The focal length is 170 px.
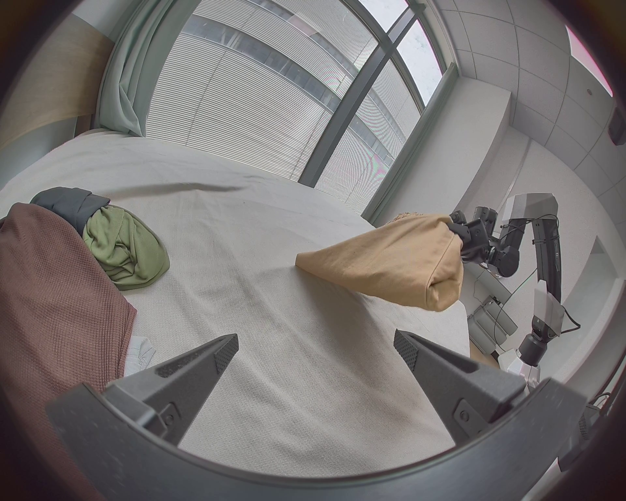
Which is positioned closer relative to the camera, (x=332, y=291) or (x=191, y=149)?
(x=332, y=291)

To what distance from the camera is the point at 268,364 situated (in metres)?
0.16

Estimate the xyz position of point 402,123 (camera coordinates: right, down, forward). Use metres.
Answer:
(0.998, -1.426, 1.477)

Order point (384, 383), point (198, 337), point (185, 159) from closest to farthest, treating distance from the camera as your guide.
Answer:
point (198, 337)
point (384, 383)
point (185, 159)

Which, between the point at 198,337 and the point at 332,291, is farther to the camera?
the point at 332,291

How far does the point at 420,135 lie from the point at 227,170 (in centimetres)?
211.8

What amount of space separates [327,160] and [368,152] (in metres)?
0.53

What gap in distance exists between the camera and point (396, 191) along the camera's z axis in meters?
1.92

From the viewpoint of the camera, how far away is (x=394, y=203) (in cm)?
194.6

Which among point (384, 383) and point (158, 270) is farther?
point (384, 383)

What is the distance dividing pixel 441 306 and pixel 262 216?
431 mm

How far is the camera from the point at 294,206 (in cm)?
65.9

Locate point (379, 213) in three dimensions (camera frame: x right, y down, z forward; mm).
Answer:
(844, -476, 2043)

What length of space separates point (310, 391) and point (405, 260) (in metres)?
0.19

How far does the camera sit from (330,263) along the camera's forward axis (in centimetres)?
27.7

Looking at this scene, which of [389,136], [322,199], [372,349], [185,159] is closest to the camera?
[372,349]

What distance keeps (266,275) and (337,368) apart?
0.582 ft

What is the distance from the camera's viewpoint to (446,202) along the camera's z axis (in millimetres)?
1553

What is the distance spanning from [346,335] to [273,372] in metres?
0.14

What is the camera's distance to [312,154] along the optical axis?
133.9 cm

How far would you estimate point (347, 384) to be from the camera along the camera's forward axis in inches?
7.08

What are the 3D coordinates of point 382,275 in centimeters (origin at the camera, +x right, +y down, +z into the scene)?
(8.4, 3.0, 19.5)

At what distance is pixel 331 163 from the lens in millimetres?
1429
